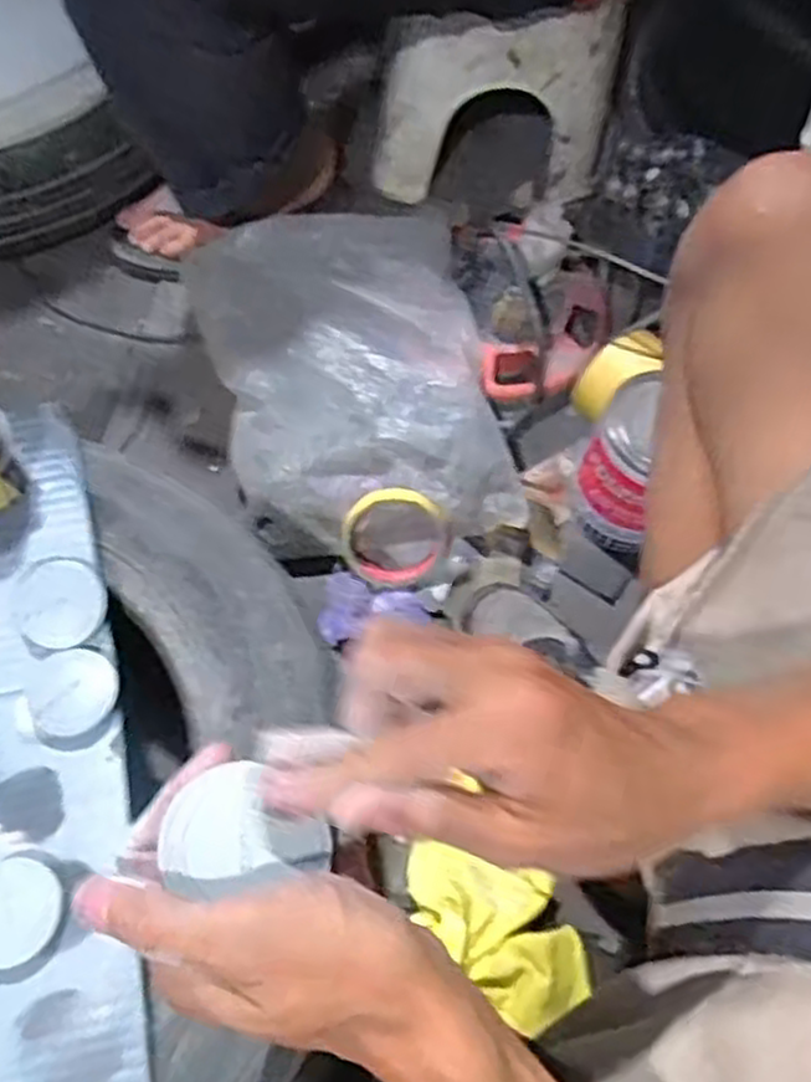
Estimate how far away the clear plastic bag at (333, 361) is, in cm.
80.2
